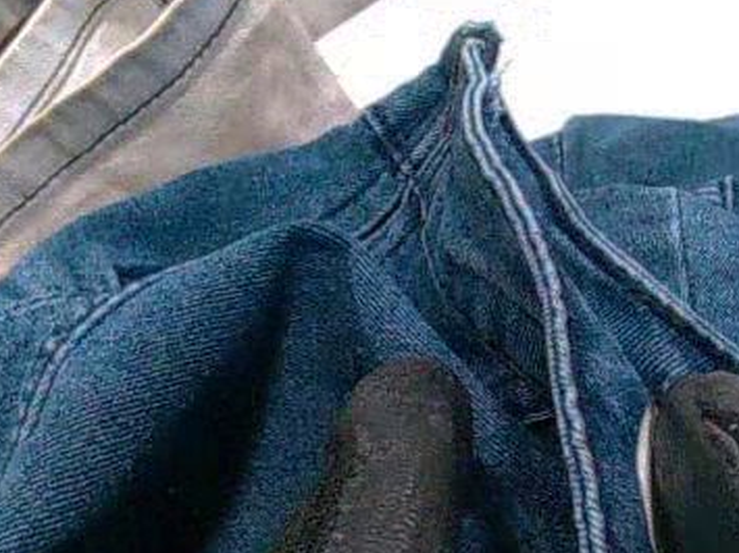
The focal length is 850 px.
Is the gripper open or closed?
The gripper is open, with a gap between its two dark fingers.
Based on this photo, what's the distance between the denim at (550, 321) and pixel (200, 173)?
11.2 cm
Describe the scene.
A piece of blue denim clothing with pale-edged seams fills most of the view, bunched up into folds. Two dark gripper fingers reach in from the bottom. Behind it are a grey-beige fabric-like material at the upper left and a bright white area at the upper right.
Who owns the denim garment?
The photo can't tell.
